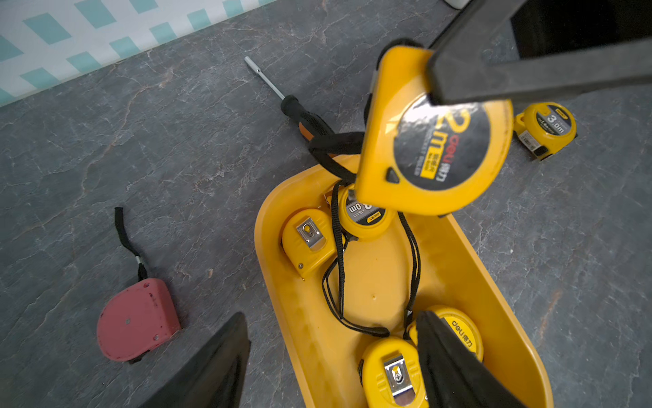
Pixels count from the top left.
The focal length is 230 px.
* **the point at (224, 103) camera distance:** 31.2 centimeters
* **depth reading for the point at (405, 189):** 9.0 centimeters
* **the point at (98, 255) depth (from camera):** 24.5 centimeters
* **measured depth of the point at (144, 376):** 21.1 centimeters
